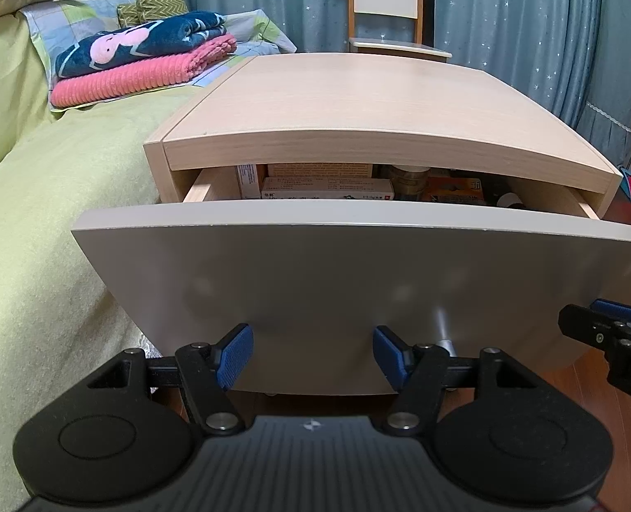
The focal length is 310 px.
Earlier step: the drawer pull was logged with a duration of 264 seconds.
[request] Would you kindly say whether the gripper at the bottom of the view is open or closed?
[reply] It is open
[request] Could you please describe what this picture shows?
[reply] A black gripper with blue-tipped fingers faces a partly open, grey-fronted drawer holding boxes and other items, beside a light green covered seat or bed with folded fabrics on it, and there are blue curtains behind.
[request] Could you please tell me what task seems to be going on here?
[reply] Opening or closing a drawer
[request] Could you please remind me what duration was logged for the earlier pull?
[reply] 264 seconds
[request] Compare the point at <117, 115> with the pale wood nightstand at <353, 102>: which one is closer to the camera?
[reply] The pale wood nightstand at <353, 102>
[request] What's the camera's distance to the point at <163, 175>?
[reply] Approximately 7.2 inches
